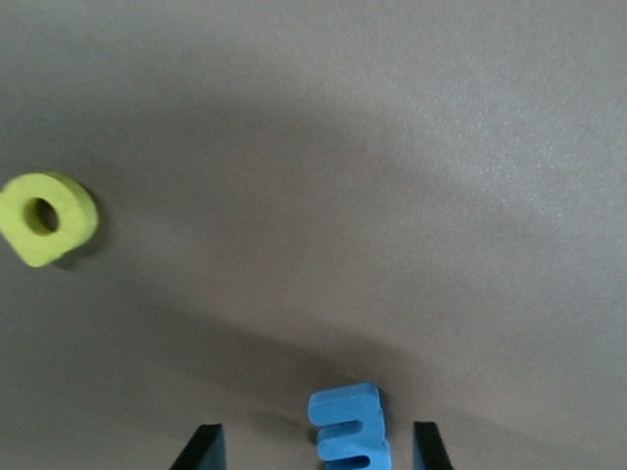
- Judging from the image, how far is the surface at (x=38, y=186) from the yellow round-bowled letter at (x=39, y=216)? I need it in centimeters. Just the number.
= 1.2
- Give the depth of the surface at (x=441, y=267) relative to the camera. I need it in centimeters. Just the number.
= 15.8
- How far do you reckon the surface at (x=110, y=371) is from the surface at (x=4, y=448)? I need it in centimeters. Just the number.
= 4.8
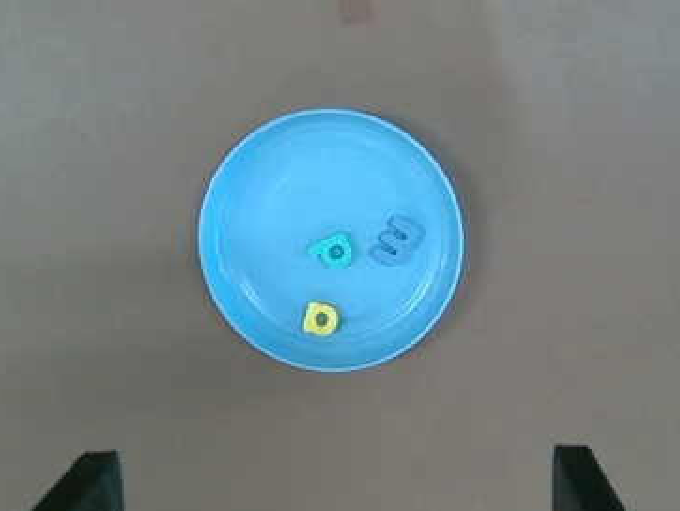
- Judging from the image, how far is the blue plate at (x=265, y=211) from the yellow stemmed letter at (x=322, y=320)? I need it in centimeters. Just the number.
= 9.5
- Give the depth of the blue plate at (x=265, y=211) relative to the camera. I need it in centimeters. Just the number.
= 56.3
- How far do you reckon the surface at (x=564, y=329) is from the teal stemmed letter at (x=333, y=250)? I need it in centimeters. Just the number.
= 18.8
